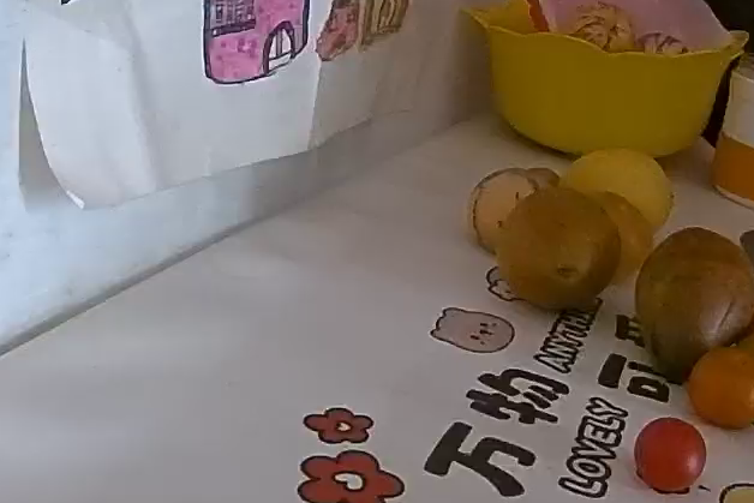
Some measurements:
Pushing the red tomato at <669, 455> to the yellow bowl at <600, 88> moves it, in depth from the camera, farther
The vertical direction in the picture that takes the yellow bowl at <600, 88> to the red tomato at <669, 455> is down.
